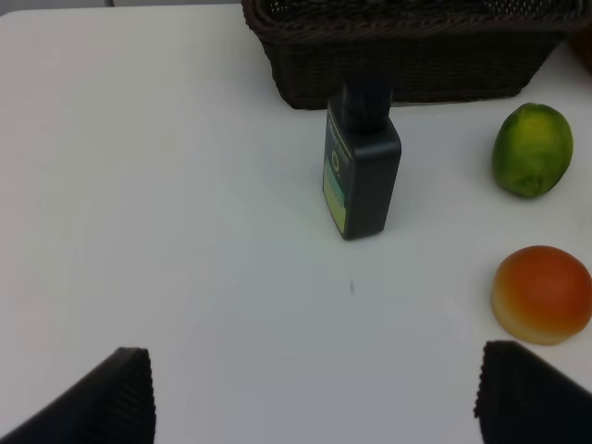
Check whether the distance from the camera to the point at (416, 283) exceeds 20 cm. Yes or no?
Yes.

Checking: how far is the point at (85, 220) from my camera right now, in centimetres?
Around 44.4 cm.

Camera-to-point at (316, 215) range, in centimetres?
Around 45.2 cm.

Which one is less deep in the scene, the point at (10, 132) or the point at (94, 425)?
The point at (94, 425).

